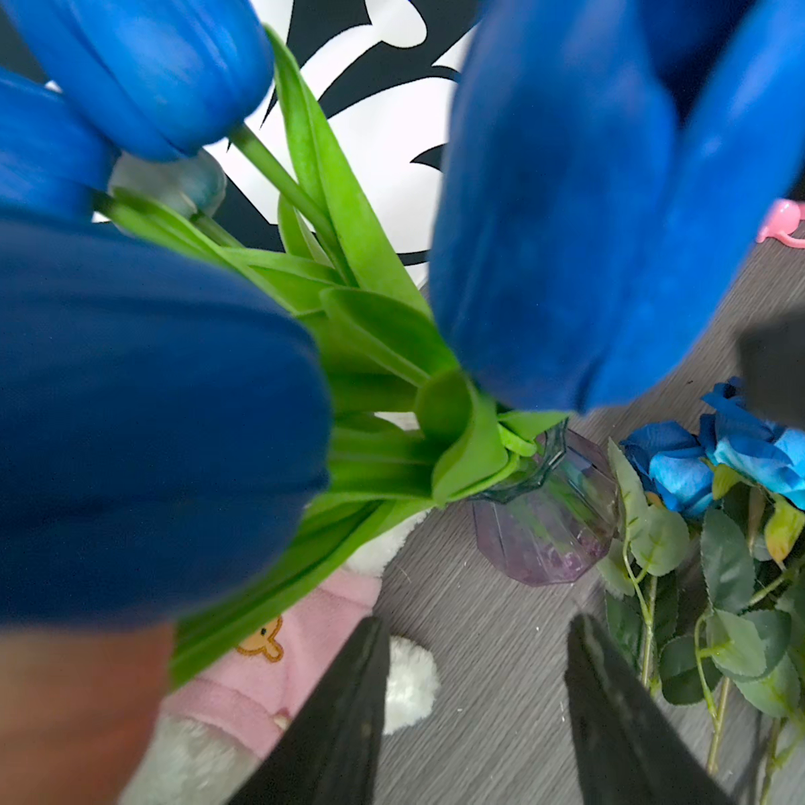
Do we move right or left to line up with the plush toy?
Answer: left
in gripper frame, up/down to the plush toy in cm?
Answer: down: 16.9 centimeters
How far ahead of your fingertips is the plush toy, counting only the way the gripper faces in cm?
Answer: about 7.9 centimeters
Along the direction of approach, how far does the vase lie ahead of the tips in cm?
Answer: about 11.4 centimeters
